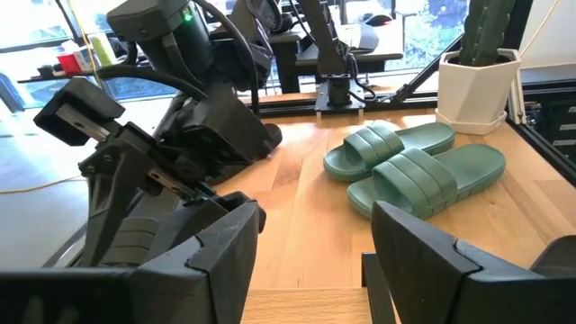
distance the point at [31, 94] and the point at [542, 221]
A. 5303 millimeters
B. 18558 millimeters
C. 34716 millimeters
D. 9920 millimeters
A
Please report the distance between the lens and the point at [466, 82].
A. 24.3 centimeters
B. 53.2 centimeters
B
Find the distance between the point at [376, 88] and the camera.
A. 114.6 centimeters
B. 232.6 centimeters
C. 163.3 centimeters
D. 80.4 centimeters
D
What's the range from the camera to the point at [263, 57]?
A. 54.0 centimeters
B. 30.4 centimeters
B
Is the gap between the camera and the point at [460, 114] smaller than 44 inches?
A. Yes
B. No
A
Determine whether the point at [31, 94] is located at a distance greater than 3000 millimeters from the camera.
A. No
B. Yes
B
